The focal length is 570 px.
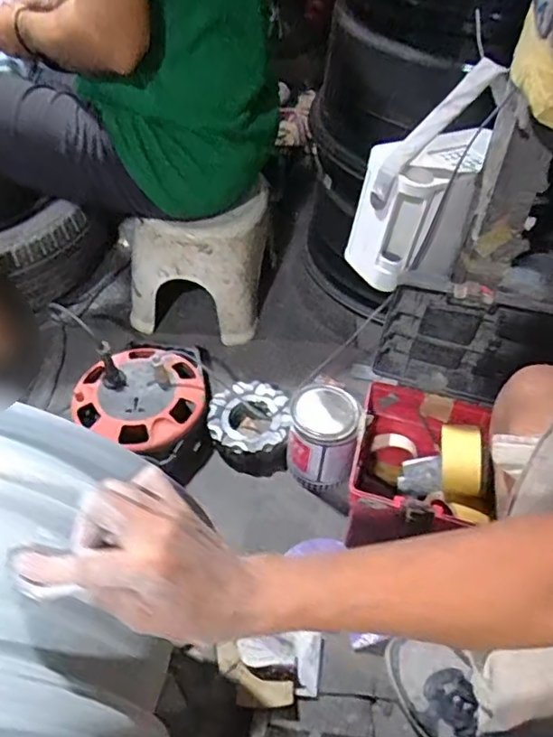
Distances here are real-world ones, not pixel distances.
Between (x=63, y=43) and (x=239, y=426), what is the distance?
1.897ft

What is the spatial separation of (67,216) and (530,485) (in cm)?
87.5

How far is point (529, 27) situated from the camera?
0.532 metres

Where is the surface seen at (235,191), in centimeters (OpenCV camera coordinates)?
(-6.6, -28.4, 91.7)

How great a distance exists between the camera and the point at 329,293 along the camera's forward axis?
1.133 m

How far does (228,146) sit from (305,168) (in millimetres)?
493

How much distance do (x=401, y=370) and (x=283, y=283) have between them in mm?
419

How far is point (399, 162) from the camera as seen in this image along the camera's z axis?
626 mm

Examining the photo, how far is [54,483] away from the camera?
408 mm

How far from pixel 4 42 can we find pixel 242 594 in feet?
2.867

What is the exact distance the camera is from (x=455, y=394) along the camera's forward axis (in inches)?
32.15

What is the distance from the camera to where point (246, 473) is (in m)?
0.872

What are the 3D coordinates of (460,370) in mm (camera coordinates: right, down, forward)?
(254, 3, 788)

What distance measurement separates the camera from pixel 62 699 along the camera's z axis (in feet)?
1.135

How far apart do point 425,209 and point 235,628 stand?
19.53 inches

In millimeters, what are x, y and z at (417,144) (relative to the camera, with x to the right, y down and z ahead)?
(152, -241, 614)

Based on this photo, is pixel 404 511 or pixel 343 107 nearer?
pixel 404 511

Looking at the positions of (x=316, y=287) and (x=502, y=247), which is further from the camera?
(x=316, y=287)

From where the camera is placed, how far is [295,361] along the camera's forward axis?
103.6 centimetres

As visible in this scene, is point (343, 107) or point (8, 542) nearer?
point (8, 542)

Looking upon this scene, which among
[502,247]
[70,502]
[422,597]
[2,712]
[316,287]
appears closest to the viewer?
[2,712]

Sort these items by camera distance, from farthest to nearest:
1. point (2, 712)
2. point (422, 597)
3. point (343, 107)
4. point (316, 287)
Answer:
point (316, 287), point (343, 107), point (422, 597), point (2, 712)

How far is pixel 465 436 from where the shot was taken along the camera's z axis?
75.5 cm
